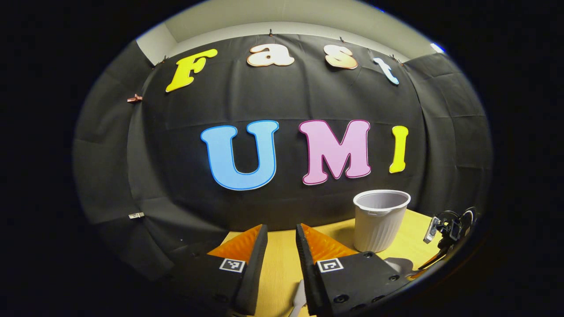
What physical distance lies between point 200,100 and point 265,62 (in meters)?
0.390

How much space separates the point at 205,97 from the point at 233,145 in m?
0.311

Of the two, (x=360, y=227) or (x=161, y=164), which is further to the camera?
(x=161, y=164)

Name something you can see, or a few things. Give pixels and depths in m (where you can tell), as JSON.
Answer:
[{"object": "broom", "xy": [298, 300]}, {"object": "garbage bin", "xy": [380, 219], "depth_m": 0.341}]

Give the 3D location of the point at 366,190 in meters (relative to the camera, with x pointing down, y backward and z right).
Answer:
(0.172, -0.615, 0.436)

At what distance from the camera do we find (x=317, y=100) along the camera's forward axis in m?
0.556

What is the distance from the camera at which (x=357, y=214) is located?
431 millimetres

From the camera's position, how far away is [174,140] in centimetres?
53.0

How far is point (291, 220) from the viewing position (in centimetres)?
64.5

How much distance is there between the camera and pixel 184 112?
0.521 meters

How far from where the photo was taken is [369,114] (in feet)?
1.853

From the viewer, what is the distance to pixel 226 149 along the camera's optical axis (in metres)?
0.547

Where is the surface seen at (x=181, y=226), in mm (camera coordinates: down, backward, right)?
(428, -579, -575)

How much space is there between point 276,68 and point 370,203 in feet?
2.734

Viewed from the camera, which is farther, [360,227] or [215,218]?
[215,218]

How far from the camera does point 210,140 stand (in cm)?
53.8

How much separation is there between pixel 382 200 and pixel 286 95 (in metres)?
0.676

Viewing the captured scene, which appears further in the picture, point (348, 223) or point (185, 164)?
point (348, 223)
